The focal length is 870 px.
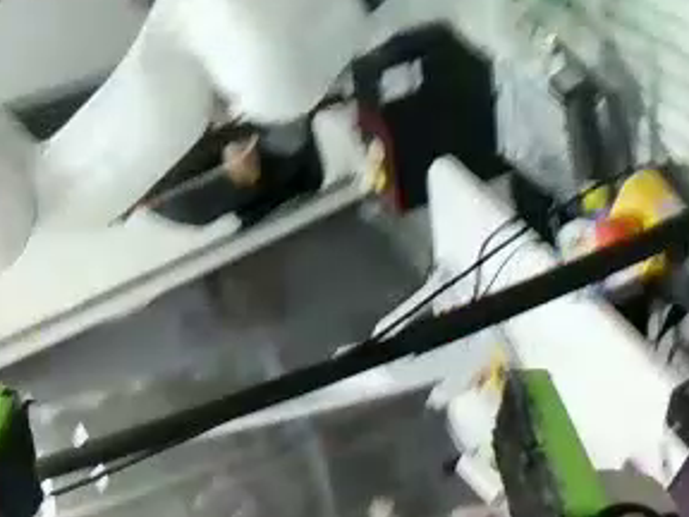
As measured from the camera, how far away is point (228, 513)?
122.43 inches

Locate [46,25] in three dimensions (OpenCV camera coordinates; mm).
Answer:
(-1796, -1403, 4907)

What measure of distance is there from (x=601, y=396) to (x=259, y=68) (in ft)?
1.64

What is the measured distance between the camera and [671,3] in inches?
28.83

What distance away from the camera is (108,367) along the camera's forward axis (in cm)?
409.0

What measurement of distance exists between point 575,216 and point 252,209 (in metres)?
1.93

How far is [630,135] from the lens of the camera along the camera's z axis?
0.86 m

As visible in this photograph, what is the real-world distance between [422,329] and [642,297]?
1.393 feet

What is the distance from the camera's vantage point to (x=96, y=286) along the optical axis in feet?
11.16

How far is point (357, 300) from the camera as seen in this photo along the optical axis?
4.23 meters

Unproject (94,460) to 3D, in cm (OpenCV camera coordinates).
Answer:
(-14.7, 12.4, 49.9)

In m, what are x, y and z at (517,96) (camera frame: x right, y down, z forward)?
(0.212, -0.191, 1.023)

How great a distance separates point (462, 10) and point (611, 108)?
185 millimetres

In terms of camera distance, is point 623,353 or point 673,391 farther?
point 623,353

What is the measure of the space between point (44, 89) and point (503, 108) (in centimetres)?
464.3

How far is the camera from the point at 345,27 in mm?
791

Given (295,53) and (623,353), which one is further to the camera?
(623,353)

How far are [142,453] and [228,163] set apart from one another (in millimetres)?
2128

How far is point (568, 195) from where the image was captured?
99.8 cm

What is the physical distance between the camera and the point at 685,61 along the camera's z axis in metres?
0.75
